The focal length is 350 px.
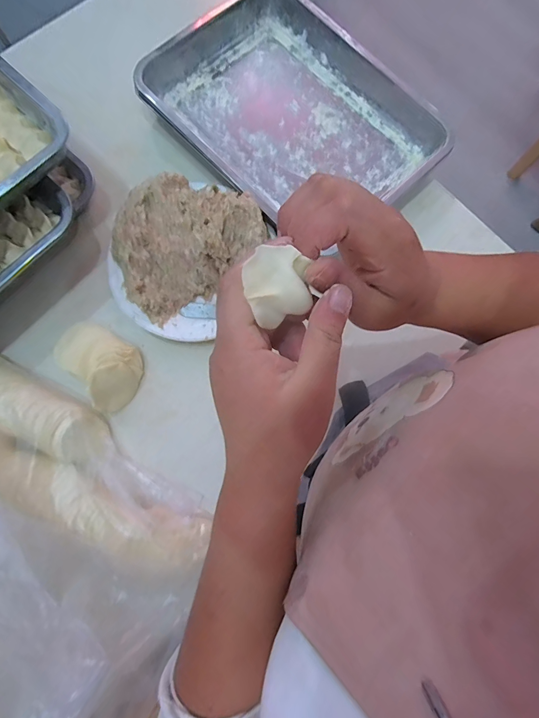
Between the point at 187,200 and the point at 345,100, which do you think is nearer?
the point at 187,200

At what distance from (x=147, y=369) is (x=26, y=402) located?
137mm

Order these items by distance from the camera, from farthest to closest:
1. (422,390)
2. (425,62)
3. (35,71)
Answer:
(425,62) > (35,71) > (422,390)

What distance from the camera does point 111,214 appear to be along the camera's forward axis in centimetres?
52.2

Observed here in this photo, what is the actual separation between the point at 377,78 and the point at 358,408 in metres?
0.491

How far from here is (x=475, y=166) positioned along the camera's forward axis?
4.306 feet

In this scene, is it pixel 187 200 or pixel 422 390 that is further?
pixel 187 200

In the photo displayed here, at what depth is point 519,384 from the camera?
187mm

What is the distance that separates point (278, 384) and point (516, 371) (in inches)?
5.25

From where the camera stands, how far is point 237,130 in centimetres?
53.6

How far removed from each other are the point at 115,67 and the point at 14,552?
26.71 inches

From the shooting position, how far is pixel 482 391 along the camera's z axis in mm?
199

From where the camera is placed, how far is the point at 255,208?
44.7cm

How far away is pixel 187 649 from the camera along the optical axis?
0.216 m

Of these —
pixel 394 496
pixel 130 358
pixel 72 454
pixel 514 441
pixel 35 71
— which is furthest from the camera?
pixel 35 71

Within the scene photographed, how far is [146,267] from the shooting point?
45.6 cm

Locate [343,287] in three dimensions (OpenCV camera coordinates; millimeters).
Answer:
(38, -37, 182)

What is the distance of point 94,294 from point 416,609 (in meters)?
0.497

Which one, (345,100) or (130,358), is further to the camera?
(345,100)

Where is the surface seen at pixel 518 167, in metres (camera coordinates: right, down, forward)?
(0.953, -0.733, 1.349)

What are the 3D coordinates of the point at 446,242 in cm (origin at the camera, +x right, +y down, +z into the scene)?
(24.7, -16.2, 49.2)

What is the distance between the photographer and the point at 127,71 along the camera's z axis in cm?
56.4

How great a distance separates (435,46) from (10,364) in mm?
1939
